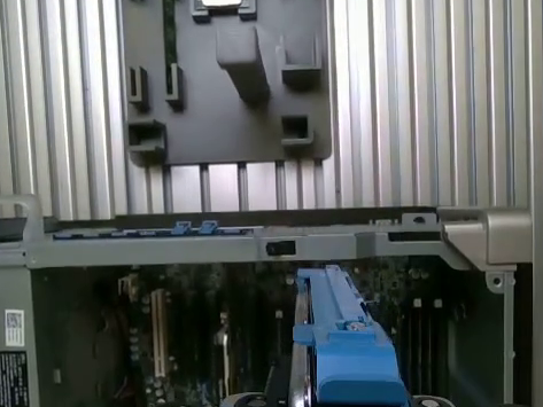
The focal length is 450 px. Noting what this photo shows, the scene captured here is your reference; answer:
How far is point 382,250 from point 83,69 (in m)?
0.365

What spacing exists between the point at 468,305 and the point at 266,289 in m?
0.191

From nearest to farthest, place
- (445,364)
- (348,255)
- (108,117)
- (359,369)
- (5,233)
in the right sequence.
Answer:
(359,369), (348,255), (5,233), (445,364), (108,117)

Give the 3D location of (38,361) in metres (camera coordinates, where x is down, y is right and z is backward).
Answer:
(0.112, -0.164, -0.316)

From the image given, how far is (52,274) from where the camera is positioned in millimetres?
337

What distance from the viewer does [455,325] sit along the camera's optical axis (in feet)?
1.400

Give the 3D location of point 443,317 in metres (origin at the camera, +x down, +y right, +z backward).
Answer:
(0.114, 0.173, -0.436)

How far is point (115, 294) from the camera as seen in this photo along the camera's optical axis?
44.0 centimetres

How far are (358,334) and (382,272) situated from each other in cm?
35.0

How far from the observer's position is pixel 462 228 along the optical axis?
29.7cm

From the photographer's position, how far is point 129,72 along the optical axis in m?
0.451

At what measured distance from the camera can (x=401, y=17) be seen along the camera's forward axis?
18.28 inches

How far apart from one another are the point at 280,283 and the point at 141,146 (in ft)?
0.617

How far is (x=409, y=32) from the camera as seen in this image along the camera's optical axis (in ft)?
1.521

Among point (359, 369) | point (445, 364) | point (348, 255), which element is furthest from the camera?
point (445, 364)

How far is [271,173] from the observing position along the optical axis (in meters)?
0.469

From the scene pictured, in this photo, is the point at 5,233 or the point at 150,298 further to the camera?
the point at 150,298

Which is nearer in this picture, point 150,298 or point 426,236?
point 426,236

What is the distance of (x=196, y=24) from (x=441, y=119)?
0.875 ft

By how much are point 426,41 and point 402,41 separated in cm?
2.5

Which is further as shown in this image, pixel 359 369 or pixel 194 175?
pixel 194 175

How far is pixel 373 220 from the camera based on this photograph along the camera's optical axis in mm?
437

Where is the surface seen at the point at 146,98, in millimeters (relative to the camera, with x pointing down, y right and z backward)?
(-105, -125, -466)
